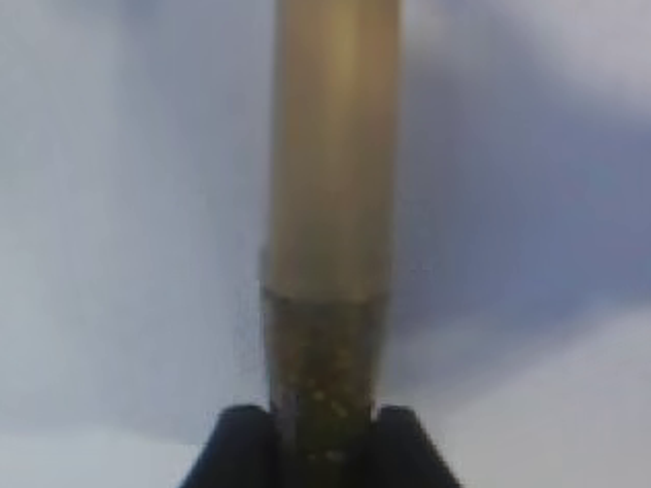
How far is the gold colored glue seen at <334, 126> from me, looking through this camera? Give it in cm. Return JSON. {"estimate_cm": 9.8}
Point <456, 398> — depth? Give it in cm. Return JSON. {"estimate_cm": 13.3}
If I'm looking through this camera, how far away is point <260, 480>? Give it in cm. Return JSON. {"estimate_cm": 9.9}
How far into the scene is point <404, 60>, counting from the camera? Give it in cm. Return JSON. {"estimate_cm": 11.2}
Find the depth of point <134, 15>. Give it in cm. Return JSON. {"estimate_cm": 11.0}
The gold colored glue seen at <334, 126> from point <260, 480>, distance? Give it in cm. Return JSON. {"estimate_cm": 3.5}
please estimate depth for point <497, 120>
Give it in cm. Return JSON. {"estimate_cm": 11.6}
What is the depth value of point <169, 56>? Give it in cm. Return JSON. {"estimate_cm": 11.3}
